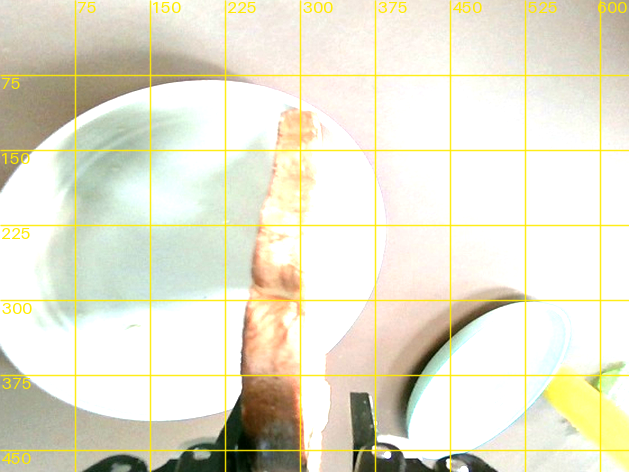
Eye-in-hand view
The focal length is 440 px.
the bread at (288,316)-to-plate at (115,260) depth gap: 11.4cm
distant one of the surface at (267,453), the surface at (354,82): the surface at (354,82)
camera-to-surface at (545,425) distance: 62.4cm
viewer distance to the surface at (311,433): 12.6cm
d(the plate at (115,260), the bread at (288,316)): 14.9cm
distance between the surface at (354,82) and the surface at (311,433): 18.6cm
